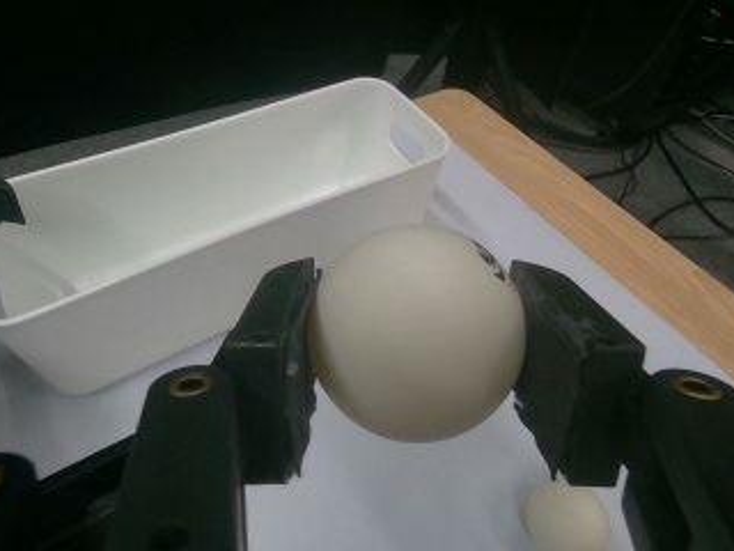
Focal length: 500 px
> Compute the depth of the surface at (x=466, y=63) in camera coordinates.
1448 mm
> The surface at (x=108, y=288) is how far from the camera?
233 mm
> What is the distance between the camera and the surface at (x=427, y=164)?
309 mm
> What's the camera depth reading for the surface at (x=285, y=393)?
73 mm
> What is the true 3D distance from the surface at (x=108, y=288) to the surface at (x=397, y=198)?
175 mm
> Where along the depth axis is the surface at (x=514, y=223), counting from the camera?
416 mm
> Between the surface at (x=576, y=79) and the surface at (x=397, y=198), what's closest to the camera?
the surface at (x=397, y=198)
